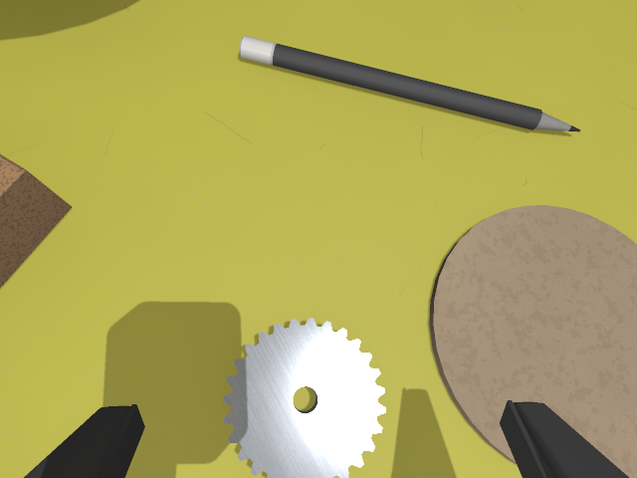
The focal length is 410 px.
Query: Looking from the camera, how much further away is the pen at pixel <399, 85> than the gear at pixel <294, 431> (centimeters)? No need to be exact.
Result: The pen at pixel <399, 85> sits 5 centimetres further back.
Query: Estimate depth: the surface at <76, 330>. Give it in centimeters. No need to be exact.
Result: Somewhere near 13 centimetres.
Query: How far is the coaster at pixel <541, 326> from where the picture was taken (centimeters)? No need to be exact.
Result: Roughly 14 centimetres.
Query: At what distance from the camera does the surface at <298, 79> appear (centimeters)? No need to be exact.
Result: Somewhere near 17 centimetres.
